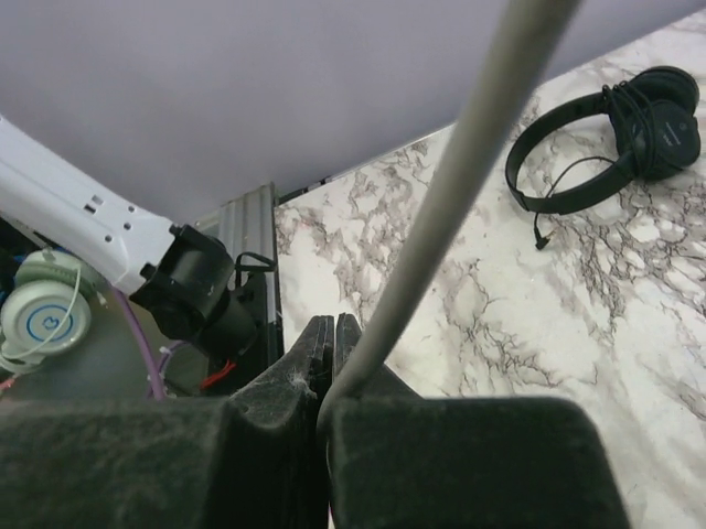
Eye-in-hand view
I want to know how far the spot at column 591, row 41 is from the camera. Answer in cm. About 60.6 cm
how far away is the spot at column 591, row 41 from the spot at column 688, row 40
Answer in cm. About 11.8 cm
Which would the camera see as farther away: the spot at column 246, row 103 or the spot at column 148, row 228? The spot at column 246, row 103
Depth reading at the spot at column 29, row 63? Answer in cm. About 51.5 cm
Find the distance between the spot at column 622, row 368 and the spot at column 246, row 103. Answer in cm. About 53.6 cm
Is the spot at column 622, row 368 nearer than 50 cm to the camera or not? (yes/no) Yes
